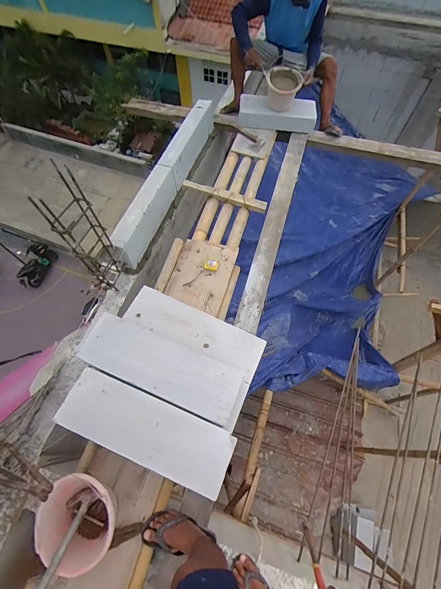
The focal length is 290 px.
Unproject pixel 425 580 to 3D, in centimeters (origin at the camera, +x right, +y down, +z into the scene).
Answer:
(75.4, 104.9, 105.3)

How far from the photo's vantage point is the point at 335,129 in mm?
1824

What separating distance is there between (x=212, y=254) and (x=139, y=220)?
0.394 meters

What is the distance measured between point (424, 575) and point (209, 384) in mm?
1069

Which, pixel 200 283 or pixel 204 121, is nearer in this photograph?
pixel 200 283

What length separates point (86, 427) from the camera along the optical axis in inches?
36.34

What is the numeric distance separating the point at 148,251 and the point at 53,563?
1.246 metres

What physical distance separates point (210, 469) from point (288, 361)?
1627 millimetres

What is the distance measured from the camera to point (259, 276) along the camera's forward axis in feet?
4.637

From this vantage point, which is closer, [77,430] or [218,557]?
[218,557]

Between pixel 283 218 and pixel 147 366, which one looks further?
pixel 283 218

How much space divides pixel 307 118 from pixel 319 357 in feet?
5.884

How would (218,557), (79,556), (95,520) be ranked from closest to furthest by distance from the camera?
(218,557) → (79,556) → (95,520)

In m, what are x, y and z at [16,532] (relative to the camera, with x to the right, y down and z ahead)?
(-0.730, 0.848, 1.025)

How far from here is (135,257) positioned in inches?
58.07

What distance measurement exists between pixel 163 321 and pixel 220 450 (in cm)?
52.5

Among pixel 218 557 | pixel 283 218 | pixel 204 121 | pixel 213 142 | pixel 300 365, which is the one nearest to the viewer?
pixel 218 557

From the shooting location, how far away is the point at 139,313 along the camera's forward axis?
117.4 centimetres

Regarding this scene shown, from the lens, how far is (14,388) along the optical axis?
3.588 ft

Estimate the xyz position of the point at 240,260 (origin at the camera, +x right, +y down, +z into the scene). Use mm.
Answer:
(184, -309, 2628)

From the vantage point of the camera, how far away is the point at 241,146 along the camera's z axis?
1764 millimetres

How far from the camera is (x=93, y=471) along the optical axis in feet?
3.397

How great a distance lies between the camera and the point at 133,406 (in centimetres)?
96.3
